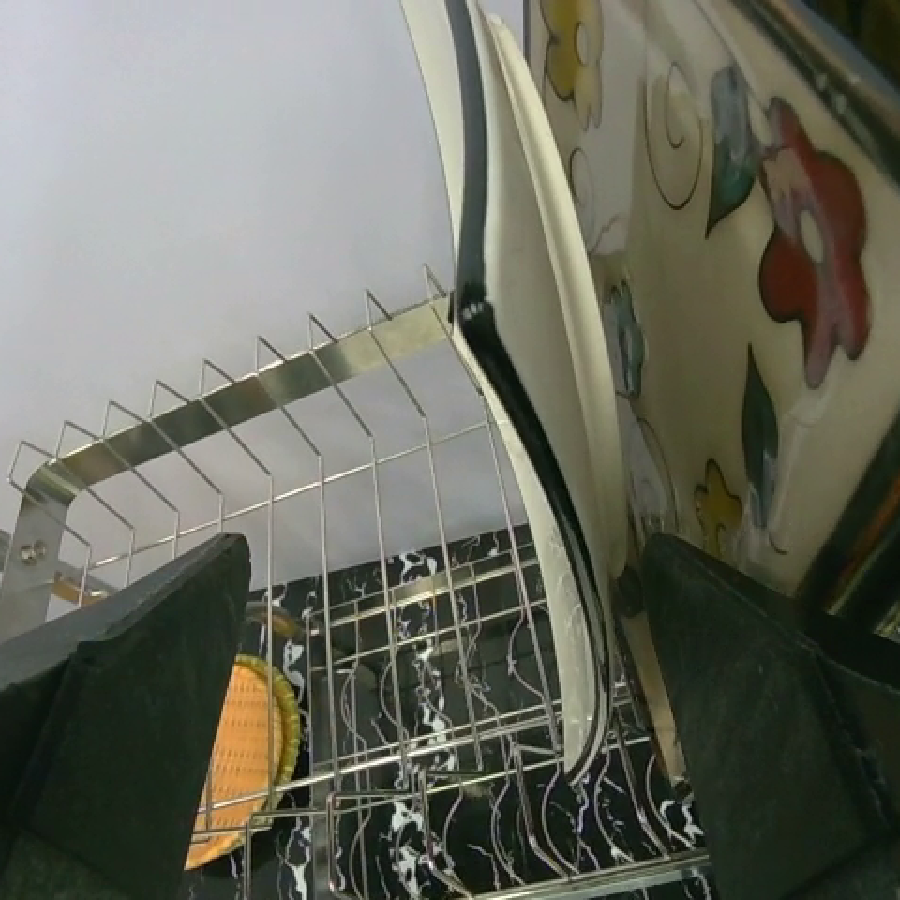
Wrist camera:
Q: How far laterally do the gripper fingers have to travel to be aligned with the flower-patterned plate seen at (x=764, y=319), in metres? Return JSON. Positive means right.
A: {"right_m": 0.054}
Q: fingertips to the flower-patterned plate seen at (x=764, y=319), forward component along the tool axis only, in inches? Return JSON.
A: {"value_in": 0.6}
